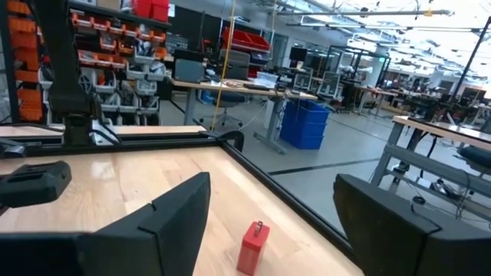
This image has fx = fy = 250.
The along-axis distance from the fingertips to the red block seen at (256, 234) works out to 18 cm.
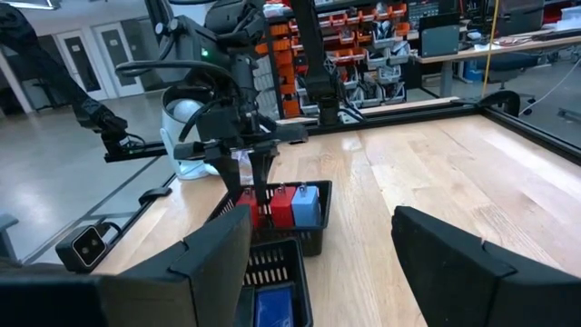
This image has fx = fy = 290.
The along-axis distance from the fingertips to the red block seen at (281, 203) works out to 24 cm.
